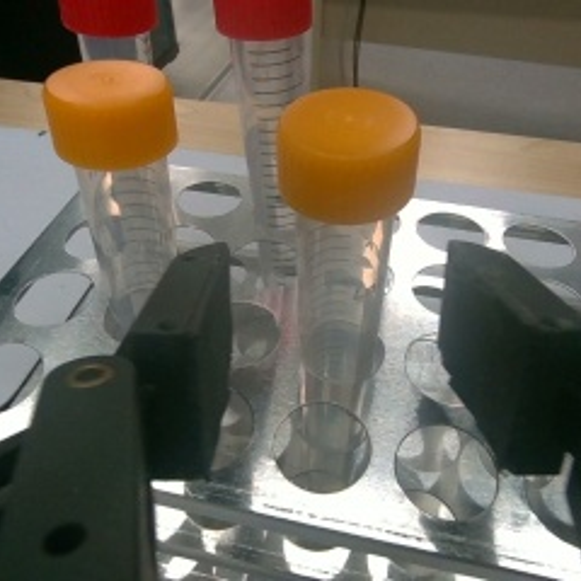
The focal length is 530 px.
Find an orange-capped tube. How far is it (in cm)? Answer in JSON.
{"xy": [347, 127], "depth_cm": 7.6}
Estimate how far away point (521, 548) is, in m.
0.087
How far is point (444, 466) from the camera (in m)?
0.097
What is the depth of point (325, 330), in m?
0.098
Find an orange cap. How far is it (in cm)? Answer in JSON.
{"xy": [110, 105], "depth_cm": 8.2}
